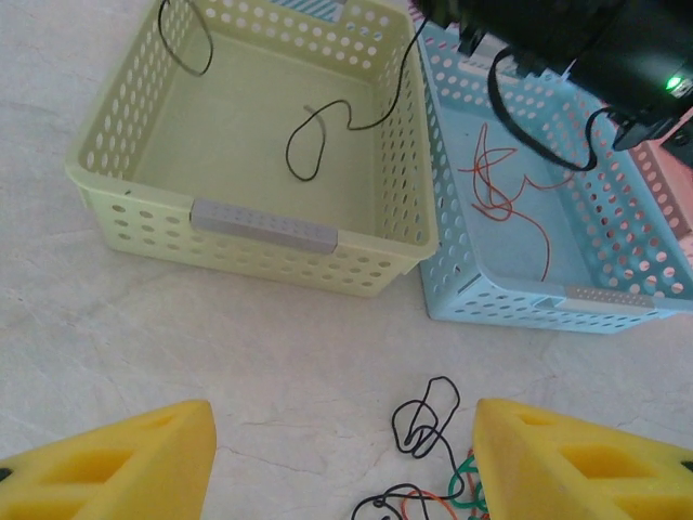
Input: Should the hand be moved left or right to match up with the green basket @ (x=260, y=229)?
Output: left
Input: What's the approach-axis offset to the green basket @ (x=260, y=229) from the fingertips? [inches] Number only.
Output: 5.6
